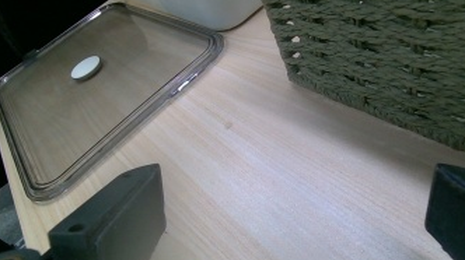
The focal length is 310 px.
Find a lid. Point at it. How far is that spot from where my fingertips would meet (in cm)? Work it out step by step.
Where the fingertips would meet: at (290, 174), depth ~ 11.2 cm
Lid: at (74, 98), depth ~ 30.5 cm
Ahead = object depth - fingertip depth = 30.5 - 11.2 = 19.3 cm
Right of the fingertips ~ -20.3 cm
Down from the fingertips ~ -6.6 cm
Total distance = sqrt(ahead**2 + right**2 + down**2) = sqrt(19.3**2 + (-20.3)**2 + (-6.6)**2) = 28.8 cm
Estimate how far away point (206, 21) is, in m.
0.281
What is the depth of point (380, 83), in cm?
14.8
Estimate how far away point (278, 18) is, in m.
0.169
